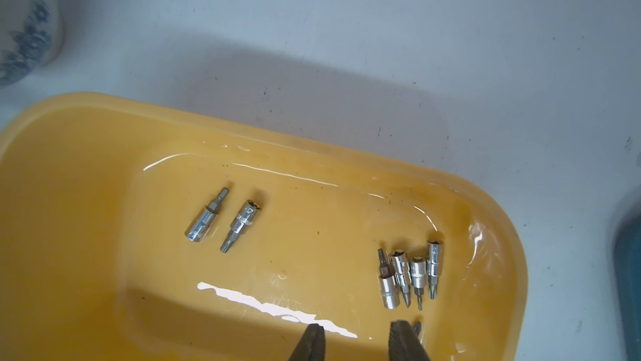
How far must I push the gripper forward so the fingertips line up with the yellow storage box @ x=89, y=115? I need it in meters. Approximately 0.052 m
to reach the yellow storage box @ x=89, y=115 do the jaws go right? No
